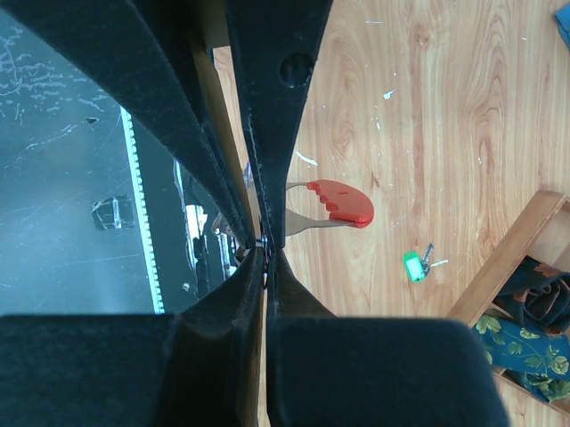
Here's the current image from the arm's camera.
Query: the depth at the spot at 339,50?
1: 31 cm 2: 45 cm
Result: 2: 45 cm
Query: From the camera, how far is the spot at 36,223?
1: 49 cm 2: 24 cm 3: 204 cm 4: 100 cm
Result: 1: 49 cm
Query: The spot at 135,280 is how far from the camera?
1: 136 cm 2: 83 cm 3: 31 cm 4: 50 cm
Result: 4: 50 cm
